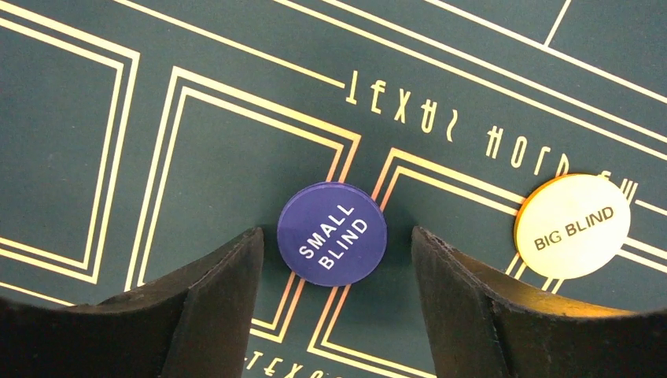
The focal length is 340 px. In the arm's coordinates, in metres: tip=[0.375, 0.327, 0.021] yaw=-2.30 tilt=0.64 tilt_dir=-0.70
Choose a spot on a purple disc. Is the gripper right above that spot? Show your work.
Purple disc: pixel (332, 224)
Spot straight below the gripper: (335, 253)
Error right in the image ≈ -0.001 m
Error up in the image ≈ 0.014 m
Image right, in the arm's axes = (cos(yaw), sin(yaw)) = (cos(-2.30), sin(-2.30)) = (-0.666, -0.746)
Image up, in the arm's axes = (-sin(yaw), cos(yaw)) = (0.746, -0.666)
Move = error right × image right + error up × image up = -0.001 × (-0.666, -0.746) + 0.014 × (0.746, -0.666) = (0.011, -0.009) m
New position = tip + move = (0.375, 0.327) + (0.011, -0.009) = (0.386, 0.318) m
Length of the move = √(0.011² + (-0.009)²) = 0.014 m
Lined up (within 0.02 m)? 0.014 < 0.02, so yes
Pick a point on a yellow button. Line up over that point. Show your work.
Yellow button: pixel (573, 216)
Spot straight below the gripper: (335, 253)
Error right in the image ≈ 0.102 m
Error up in the image ≈ 0.017 m
Image right, in the arm's axes = (cos(yaw), sin(yaw)) = (cos(-2.30), sin(-2.30)) = (-0.666, -0.746)
Image up, in the arm's axes = (-sin(yaw), cos(yaw)) = (0.746, -0.666)
Move = error right × image right + error up × image up = 0.102 × (-0.666, -0.746) + 0.017 × (0.746, -0.666) = (-0.055, -0.087) m
New position = tip + move = (0.375, 0.327) + (-0.055, -0.087) = (0.320, 0.240) m
Length of the move = √((-0.055)² + (-0.087)²) = 0.103 m
Already lined up (within 0.02 m)? 0.103 ≥ 0.02, so no
